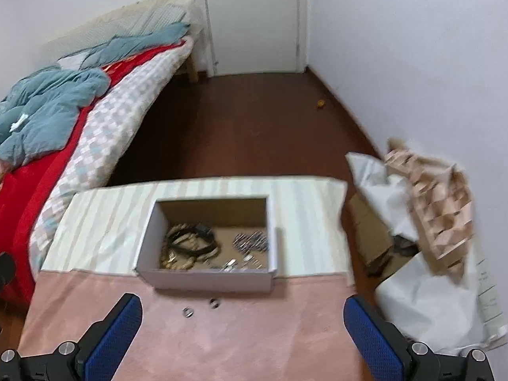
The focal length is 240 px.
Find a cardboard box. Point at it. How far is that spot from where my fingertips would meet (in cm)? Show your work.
Where the fingertips would meet: pixel (244, 293), depth ≈ 12.9 cm
Cardboard box: pixel (229, 217), depth ≈ 38.8 cm
Forward = object depth − fingertip depth = 38.8 − 12.9 = 25.9 cm
Right of the fingertips ≈ -2.1 cm
Down from the fingertips ≈ -5.1 cm
Straight-line distance = √(forward² + right² + down²) = √(25.9² + (-2.1)² + (-5.1)²) = 26.5 cm
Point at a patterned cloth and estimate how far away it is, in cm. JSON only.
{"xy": [110, 127], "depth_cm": 65.5}
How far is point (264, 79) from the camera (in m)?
1.89
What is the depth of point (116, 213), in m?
0.45
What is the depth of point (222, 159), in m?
1.23
